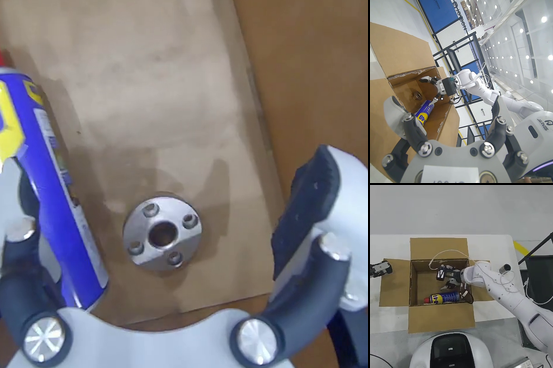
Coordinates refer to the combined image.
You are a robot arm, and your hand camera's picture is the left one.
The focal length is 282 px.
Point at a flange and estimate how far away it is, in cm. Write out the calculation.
Pixel: (161, 234)
Endpoints: (123, 232), (202, 232)
Apparent span = 202 - 123 = 79 px
Real span ≈ 6.0 cm
Distance from the camera = focal length · real span / apparent span = 282 · 6.0 / 79 = 21.4 cm
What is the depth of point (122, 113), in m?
0.212
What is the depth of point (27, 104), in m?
0.168
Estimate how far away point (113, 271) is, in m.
0.218
